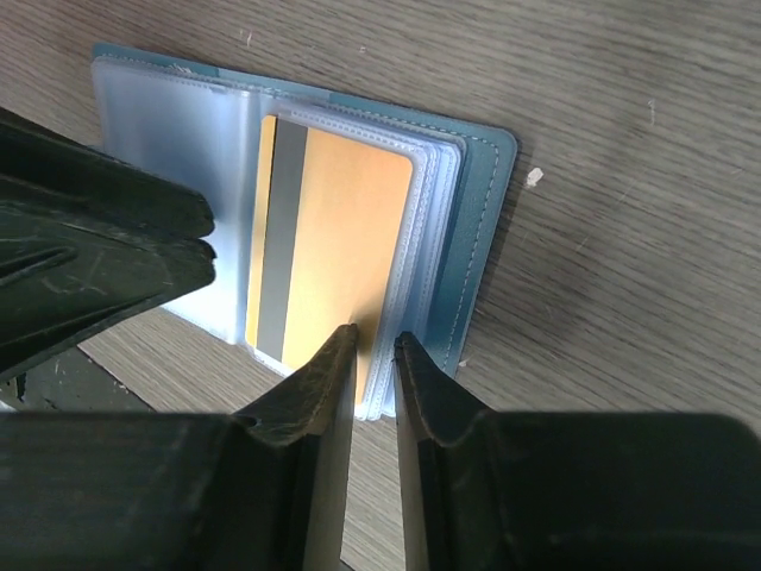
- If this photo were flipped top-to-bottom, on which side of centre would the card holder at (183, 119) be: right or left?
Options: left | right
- left
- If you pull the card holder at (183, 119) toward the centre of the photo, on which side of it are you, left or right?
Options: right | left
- right
